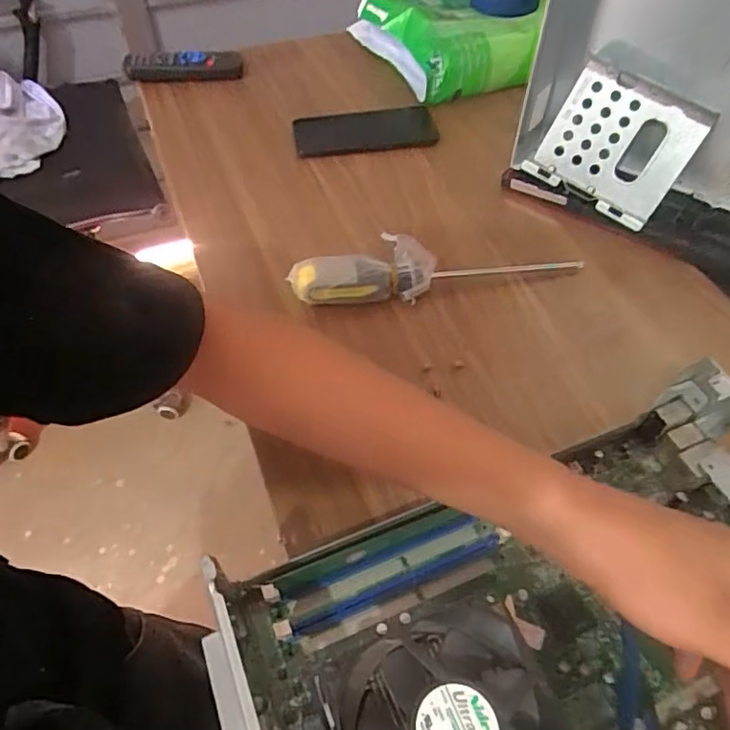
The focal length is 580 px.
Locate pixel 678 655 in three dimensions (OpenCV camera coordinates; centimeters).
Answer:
(16.6, 15.3, 30.7)

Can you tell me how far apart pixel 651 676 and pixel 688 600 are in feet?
0.358

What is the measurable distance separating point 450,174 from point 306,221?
166mm

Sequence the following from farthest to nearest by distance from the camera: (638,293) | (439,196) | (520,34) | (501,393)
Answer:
1. (520,34)
2. (439,196)
3. (638,293)
4. (501,393)

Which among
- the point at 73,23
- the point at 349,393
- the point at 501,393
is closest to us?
the point at 349,393

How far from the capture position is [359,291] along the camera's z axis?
0.481 meters

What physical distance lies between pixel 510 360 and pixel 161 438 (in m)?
1.002

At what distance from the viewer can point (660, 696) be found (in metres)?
0.312

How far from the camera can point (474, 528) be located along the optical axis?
37.0 centimetres

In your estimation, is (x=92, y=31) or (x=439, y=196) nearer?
(x=439, y=196)

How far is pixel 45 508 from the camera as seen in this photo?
114.1cm

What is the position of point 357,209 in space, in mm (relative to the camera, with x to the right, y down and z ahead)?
(-7, -156, 581)

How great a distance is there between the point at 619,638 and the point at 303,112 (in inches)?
24.93

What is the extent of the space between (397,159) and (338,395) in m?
0.394

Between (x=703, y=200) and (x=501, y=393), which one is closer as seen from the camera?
(x=501, y=393)

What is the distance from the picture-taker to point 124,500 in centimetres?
118.6

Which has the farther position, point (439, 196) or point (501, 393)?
point (439, 196)

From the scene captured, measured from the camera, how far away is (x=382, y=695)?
0.870 feet

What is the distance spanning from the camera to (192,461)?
4.075ft

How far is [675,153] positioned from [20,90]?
43.37 inches

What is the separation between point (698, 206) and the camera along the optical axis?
1.927ft

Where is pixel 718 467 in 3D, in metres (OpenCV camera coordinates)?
(0.218, 0.064, 0.359)

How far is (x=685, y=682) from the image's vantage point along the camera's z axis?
31.4 centimetres
